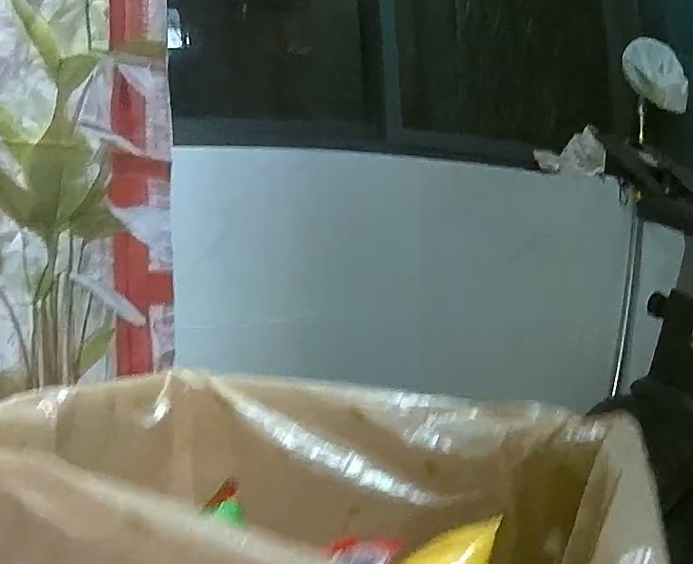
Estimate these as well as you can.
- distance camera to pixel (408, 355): 1351 mm.
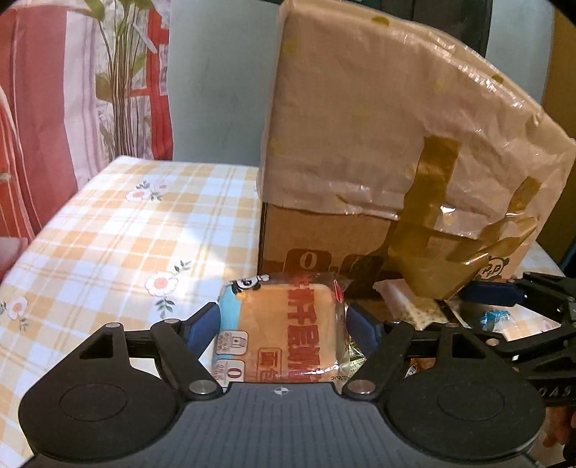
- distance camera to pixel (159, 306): 204 mm.
